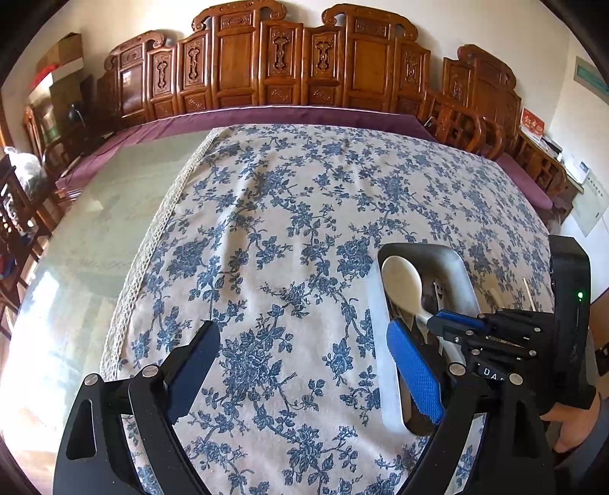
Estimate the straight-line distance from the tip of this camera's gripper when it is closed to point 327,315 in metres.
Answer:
0.14

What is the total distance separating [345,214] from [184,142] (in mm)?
494

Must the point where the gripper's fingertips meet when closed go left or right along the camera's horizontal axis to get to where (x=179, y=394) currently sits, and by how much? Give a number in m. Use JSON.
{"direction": "left", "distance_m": 0.048}

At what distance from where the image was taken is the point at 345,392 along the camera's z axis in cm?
20.9

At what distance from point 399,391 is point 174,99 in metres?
1.57

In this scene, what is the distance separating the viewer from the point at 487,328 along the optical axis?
0.16 metres

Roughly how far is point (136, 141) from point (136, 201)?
0.83 meters

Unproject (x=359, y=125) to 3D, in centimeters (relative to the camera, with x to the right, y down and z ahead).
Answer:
(24.3, -58.1, 88.4)

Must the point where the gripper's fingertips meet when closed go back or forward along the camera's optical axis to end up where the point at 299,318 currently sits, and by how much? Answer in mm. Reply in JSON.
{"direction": "forward", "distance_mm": 128}

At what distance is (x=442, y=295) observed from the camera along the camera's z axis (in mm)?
274

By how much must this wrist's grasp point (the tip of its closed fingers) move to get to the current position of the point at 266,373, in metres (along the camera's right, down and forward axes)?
(-0.039, 0.084, 0.090)

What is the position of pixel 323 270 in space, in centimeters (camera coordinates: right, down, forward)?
(2.4, 1.5, 30.0)

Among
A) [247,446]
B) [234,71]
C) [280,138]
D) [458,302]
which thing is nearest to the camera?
[247,446]

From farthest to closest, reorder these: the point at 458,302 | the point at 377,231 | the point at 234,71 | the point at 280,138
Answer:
the point at 234,71 > the point at 280,138 > the point at 377,231 > the point at 458,302

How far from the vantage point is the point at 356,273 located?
299mm

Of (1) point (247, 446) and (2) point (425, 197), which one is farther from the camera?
(2) point (425, 197)

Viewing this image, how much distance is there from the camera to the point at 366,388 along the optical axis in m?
0.21

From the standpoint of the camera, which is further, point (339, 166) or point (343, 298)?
point (339, 166)

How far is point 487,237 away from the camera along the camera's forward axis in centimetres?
35.8

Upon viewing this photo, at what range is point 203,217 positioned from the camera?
35.0cm

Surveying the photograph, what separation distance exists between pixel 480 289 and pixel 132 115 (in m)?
1.83

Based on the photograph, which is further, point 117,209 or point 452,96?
point 452,96

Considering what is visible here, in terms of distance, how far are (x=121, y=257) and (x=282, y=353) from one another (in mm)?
301

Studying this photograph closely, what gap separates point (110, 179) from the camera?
0.44 meters

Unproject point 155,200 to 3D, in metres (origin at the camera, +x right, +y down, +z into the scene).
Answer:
(-0.289, -0.113, 0.379)

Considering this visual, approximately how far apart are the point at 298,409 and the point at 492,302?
0.32m

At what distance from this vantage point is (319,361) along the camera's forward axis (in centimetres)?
23.1
